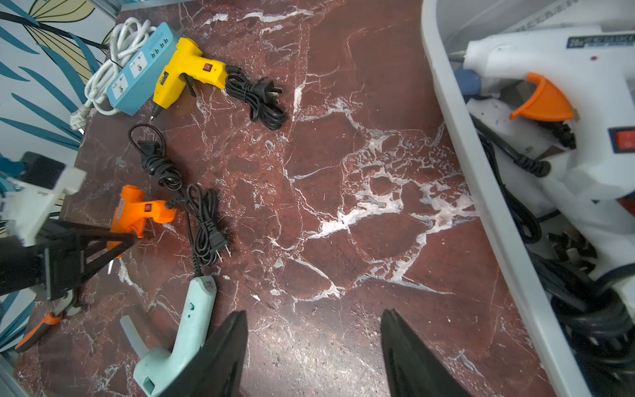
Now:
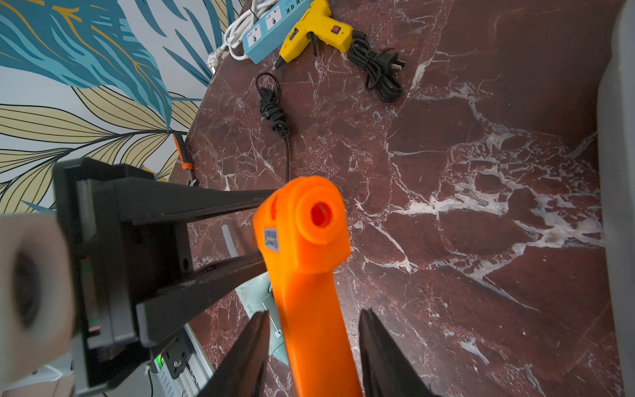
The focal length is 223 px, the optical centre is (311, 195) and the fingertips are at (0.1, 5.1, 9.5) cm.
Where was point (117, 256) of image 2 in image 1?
out of view
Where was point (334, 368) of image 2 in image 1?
out of view
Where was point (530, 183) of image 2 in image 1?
[412, 176]
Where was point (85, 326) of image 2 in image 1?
out of view
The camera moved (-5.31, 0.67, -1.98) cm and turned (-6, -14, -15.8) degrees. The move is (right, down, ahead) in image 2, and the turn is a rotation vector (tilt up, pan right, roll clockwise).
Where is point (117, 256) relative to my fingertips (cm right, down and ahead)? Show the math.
Same point in image 1: out of view, so can't triangulate
Depth by eye ≈ 10.0 cm
Right of the camera = (x - centre x) × depth / focal length = (117 - 311) × 10.0 / 223 = -8.7 cm
Down from the camera = (y - centre y) × depth / focal length = (256 - 195) × 10.0 / 223 = 2.7 cm
Offset = (right, down, depth) - fingertips = (-8.7, 2.7, 10.0) - (0.1, 5.1, 9.5) = (-8.8, -2.4, 0.5) cm
Would the fingertips close on that exact spot? no
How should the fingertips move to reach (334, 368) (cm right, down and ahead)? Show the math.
Same point in image 1: out of view, so can't triangulate
Depth by eye ≈ 7.9 cm
Right of the camera ≈ 0.8 cm
Down from the camera ≈ 5.7 cm
Offset = (right, down, depth) - fingertips = (0.8, 5.7, 7.9) - (0.1, 5.1, 9.5) = (0.7, 0.6, -1.6) cm
Would the fingertips close on that exact spot? yes
